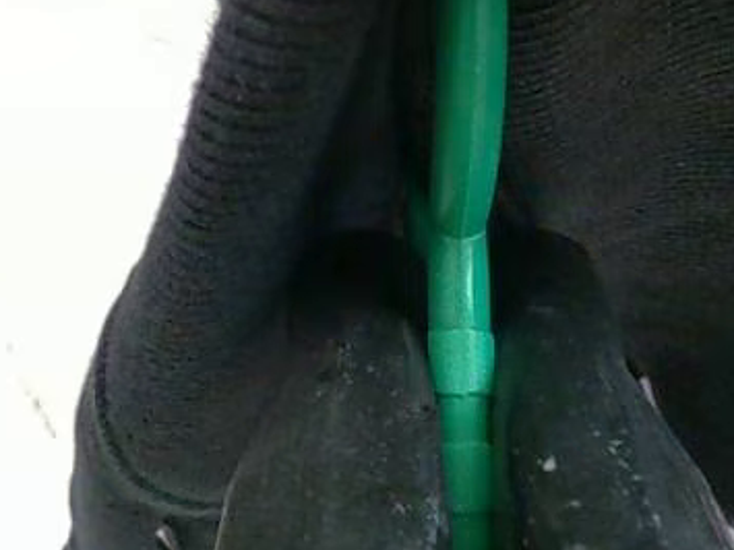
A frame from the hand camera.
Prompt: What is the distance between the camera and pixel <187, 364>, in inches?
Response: 3.5 inches

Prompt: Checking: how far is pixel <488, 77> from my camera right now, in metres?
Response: 0.069 metres

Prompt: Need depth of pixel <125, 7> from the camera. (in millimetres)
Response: 1010 millimetres

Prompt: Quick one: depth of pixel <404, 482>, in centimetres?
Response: 5.8 centimetres

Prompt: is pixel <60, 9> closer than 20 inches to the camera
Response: no

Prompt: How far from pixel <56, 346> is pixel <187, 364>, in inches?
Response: 31.2 inches

